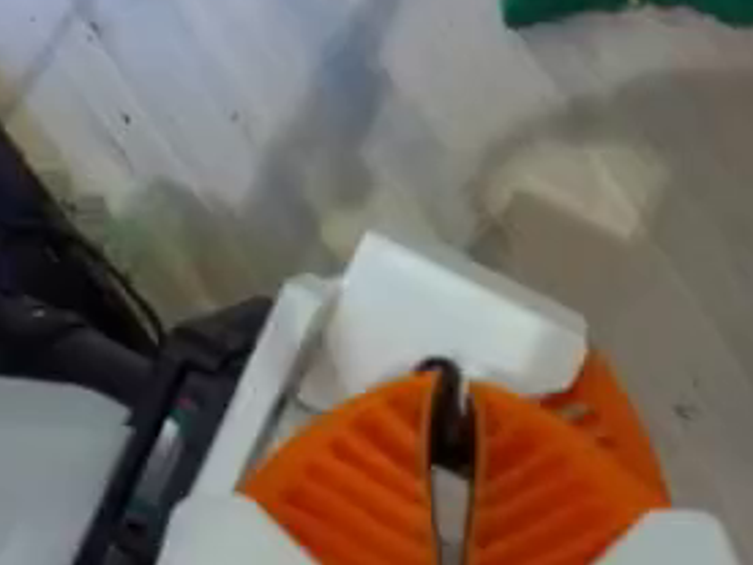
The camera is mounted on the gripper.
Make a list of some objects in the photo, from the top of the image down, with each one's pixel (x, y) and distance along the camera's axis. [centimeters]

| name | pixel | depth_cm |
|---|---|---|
| white plastic panel | [399, 304] | 20.8 |
| white plastic panel | [260, 402] | 20.3 |

